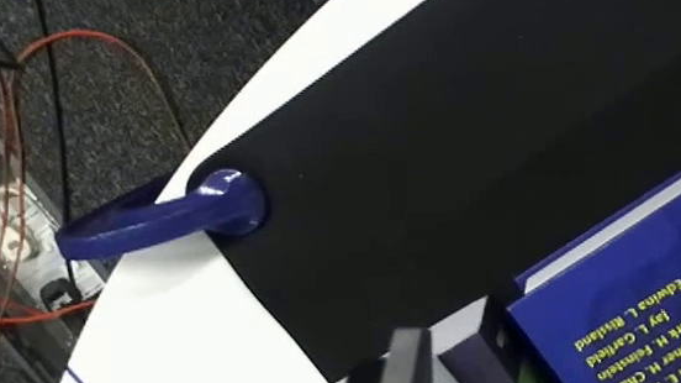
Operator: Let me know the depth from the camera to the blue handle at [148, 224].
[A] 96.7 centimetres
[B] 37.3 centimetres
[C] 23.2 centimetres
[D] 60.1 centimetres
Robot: B
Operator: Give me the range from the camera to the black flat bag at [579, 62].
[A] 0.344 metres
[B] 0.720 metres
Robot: A
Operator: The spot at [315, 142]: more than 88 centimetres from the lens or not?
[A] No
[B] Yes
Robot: A
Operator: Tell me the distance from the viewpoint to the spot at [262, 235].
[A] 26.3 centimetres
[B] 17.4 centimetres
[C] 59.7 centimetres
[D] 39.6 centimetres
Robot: D
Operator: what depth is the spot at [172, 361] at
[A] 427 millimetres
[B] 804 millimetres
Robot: A
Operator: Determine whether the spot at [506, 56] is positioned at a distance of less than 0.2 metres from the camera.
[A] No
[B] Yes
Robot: A
